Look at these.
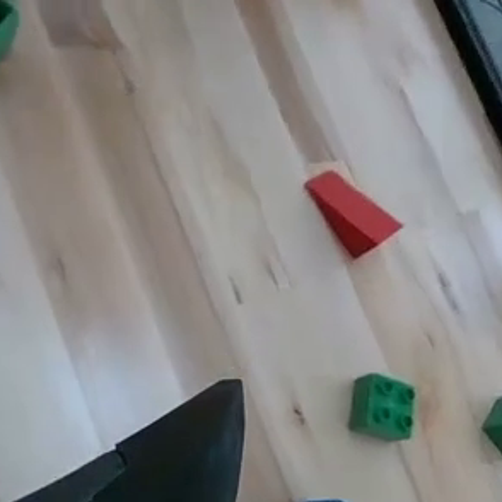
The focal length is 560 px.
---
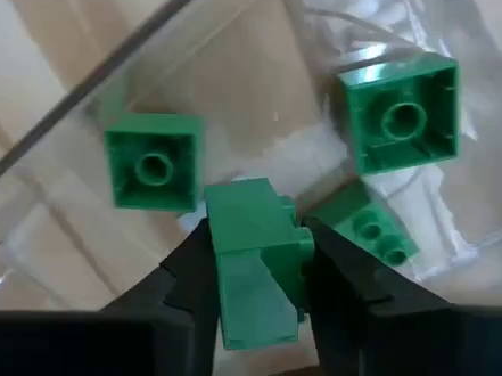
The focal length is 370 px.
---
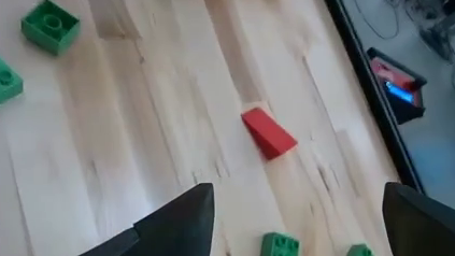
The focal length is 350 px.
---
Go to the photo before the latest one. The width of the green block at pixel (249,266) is 0.8 inches.
